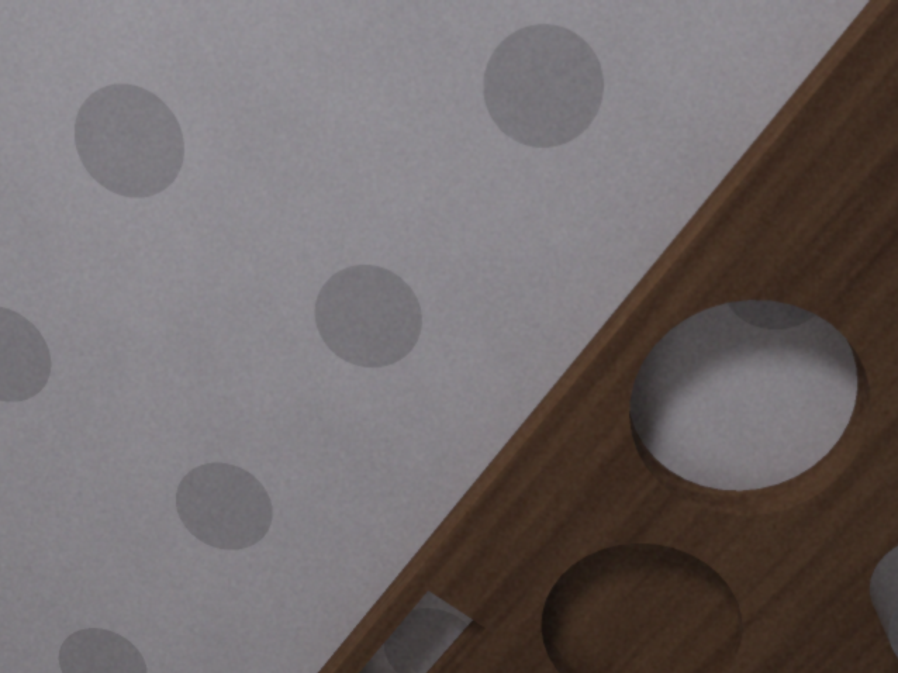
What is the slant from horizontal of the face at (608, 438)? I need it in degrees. 0
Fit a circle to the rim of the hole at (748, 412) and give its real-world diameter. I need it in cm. 4.6
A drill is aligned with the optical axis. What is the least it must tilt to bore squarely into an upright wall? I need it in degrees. 68
